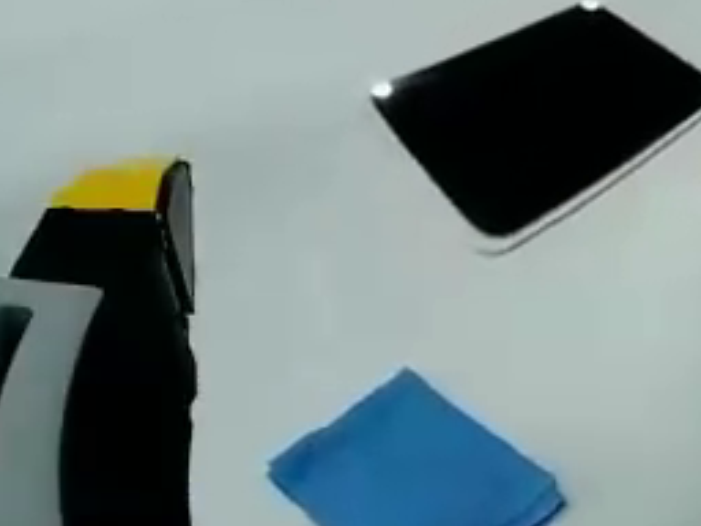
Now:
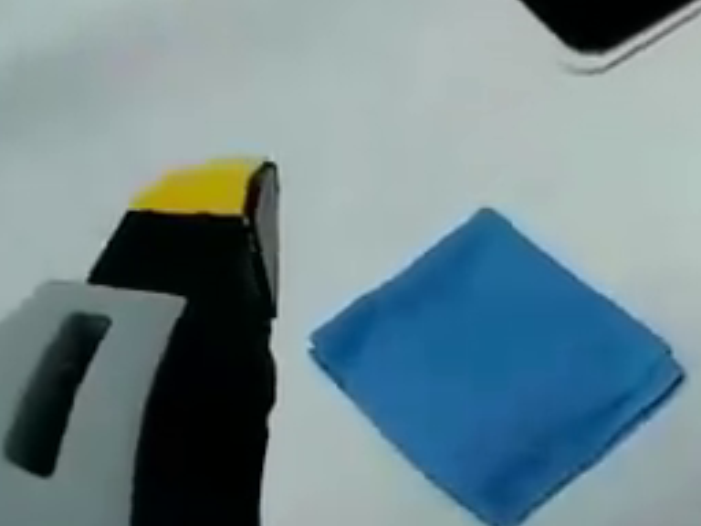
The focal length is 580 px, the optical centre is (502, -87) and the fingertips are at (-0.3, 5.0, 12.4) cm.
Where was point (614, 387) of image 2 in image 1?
[507, 512]
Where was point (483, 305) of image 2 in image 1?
[403, 448]
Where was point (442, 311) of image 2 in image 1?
[371, 451]
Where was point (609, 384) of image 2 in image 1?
[503, 510]
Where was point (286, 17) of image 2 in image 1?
[231, 188]
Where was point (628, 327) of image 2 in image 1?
[520, 464]
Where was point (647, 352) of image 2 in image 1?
[536, 483]
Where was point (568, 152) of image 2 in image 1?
[475, 323]
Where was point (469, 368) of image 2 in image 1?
[393, 492]
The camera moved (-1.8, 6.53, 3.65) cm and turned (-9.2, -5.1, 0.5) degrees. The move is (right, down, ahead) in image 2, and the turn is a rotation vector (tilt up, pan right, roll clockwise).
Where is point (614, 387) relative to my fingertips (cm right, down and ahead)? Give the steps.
Match in image 1: (507, 512)
Lens distortion: too large to triangulate
Estimated depth ≈ 14.4 cm
Right of the camera ≈ 3.8 cm
Down from the camera ≈ 16.0 cm
Offset = (right, down, depth) - fingertips = (3.8, 16.0, 14.4) - (-0.3, 5.0, 12.4) = (4.1, 11.0, 2.0) cm
Would the fingertips close on that exact spot? no
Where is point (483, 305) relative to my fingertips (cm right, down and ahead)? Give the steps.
Match in image 1: (403, 448)
Lens distortion: too large to triangulate
Estimated depth ≈ 17.3 cm
Right of the camera ≈ -0.7 cm
Down from the camera ≈ 14.0 cm
Offset = (right, down, depth) - fingertips = (-0.7, 14.0, 17.3) - (-0.3, 5.0, 12.4) = (-0.4, 9.0, 4.9) cm
Would the fingertips close on that exact spot? no
